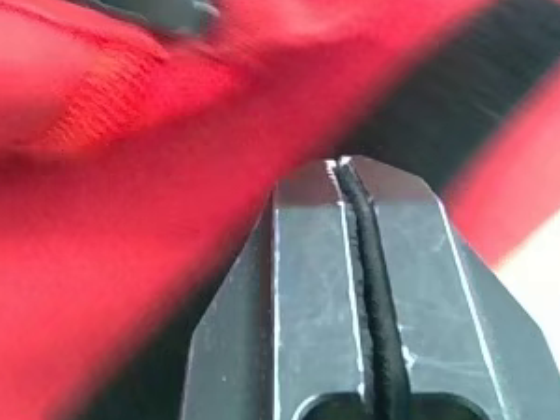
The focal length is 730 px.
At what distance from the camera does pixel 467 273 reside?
6.4 centimetres

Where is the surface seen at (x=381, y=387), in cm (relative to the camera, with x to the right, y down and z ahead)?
(0.8, 1.3, 5.7)

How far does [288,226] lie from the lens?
0.066 meters

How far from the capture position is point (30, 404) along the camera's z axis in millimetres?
93

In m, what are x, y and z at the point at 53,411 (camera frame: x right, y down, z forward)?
(-0.028, 0.025, 0.092)

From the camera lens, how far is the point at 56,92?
0.098 metres

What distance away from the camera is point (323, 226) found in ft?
0.217

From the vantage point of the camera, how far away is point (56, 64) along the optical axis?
0.317 feet

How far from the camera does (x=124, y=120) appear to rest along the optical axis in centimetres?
10.8

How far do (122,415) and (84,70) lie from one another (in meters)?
0.046

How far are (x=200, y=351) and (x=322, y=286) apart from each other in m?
0.011

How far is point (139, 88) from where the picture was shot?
10.8 cm

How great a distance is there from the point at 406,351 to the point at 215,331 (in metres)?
0.015

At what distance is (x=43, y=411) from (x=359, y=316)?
0.051 meters

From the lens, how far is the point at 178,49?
0.109m

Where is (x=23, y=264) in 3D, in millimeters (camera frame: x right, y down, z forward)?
(-36, 7, 101)

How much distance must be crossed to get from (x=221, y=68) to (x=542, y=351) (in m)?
0.070
